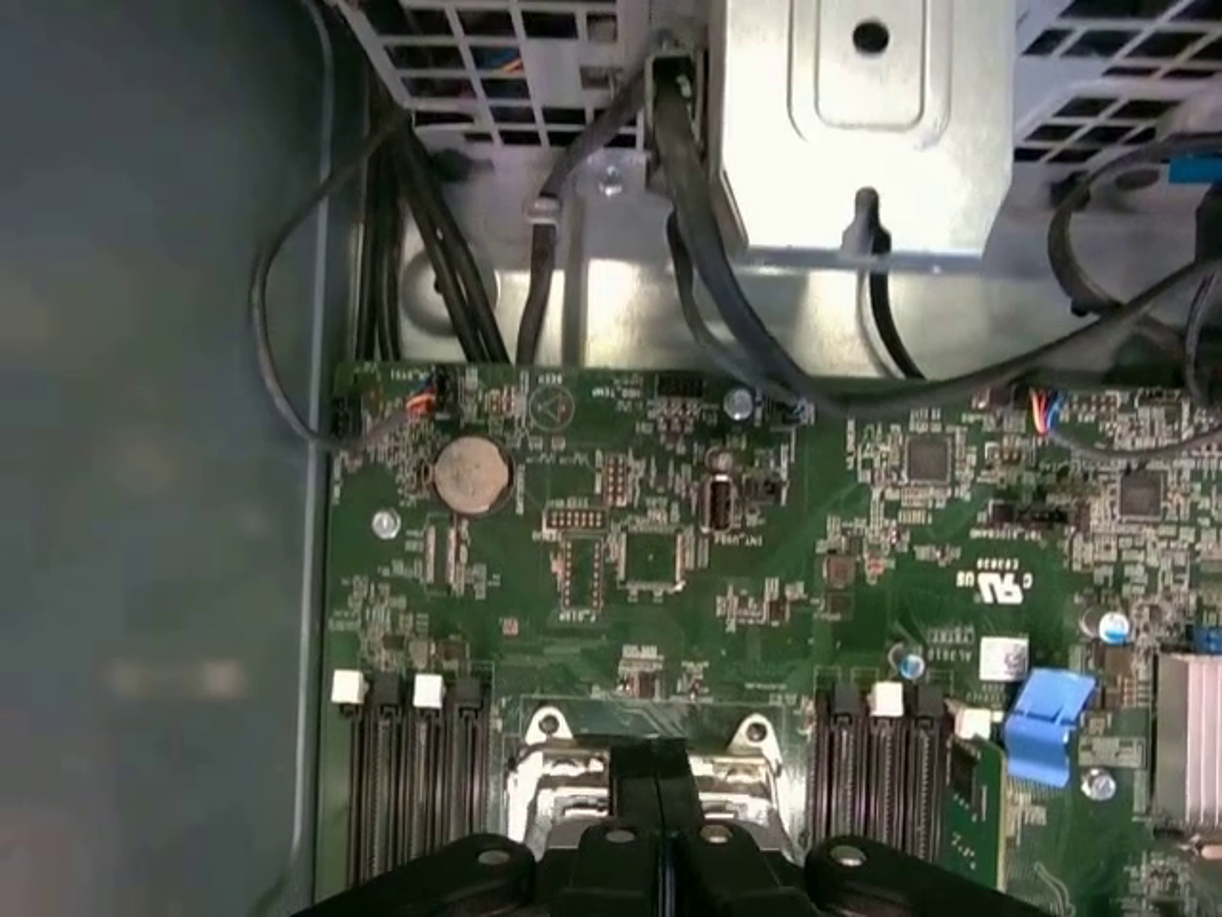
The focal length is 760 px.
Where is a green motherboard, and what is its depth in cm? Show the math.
Pixel: (638, 553)
Edges: (325, 628), (1163, 652)
Apparent size = √((1163 - 325)² + (652 - 628)²) = 838 px
Real size ≈ 22.7 cm
Depth = focal length · real size / apparent size = 760 · 22.7 / 838 = 20.6 cm
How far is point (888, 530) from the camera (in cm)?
20.4
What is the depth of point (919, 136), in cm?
12.3
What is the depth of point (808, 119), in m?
0.123
